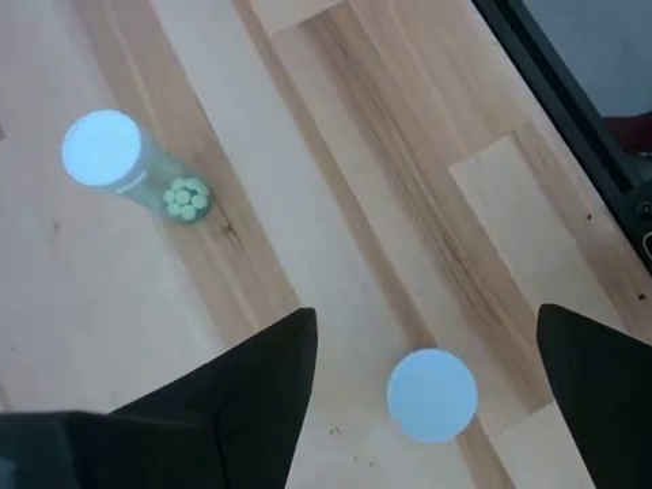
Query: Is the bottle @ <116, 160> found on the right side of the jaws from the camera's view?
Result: No.
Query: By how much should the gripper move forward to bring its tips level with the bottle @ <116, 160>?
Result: 4.7 centimeters.
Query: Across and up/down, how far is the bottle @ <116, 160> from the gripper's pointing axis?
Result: 9.8 centimeters to the left, then 3.4 centimeters up.
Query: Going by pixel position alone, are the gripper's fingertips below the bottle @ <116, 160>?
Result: Yes.
